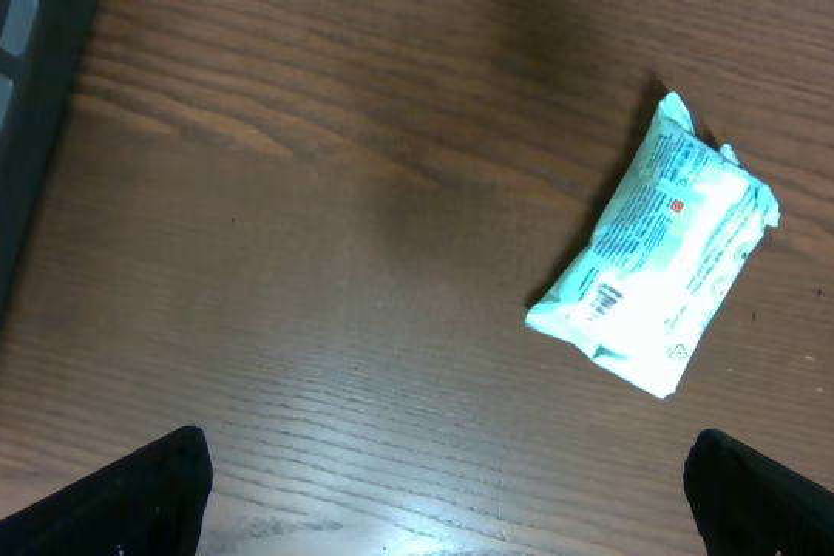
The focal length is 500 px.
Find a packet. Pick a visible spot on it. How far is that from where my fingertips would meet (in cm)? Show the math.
Where the fingertips would meet: pixel (440, 457), depth ~ 9.5 cm
Packet: pixel (629, 306), depth ~ 24.0 cm
Forward = object depth - fingertip depth = 24.0 - 9.5 = 14.5 cm
Right of the fingertips ~ 8.9 cm
Down from the fingertips ~ -2.1 cm
Total distance = sqrt(forward**2 + right**2 + down**2) = sqrt(14.5**2 + 8.9**2 + (-2.1)**2) = 17.1 cm
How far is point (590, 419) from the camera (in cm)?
26.6
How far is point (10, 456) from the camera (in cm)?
25.3
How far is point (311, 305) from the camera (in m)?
0.26
